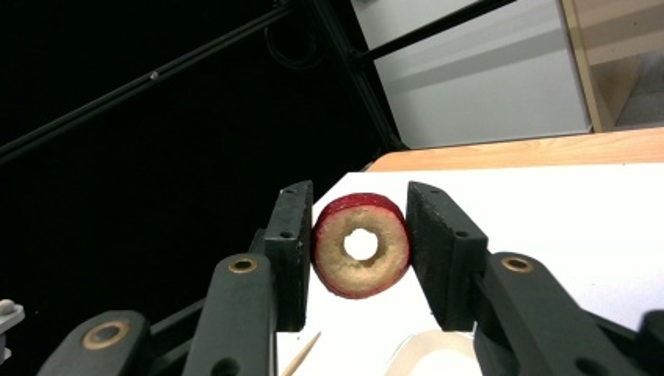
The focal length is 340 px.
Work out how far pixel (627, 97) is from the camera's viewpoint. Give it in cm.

156 cm.

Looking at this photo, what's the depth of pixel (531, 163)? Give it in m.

0.41 m.

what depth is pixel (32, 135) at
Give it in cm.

95 cm.

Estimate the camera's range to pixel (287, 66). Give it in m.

1.49 m.

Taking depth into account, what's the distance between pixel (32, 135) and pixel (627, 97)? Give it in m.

2.31 m.

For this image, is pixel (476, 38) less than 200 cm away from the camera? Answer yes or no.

Yes.

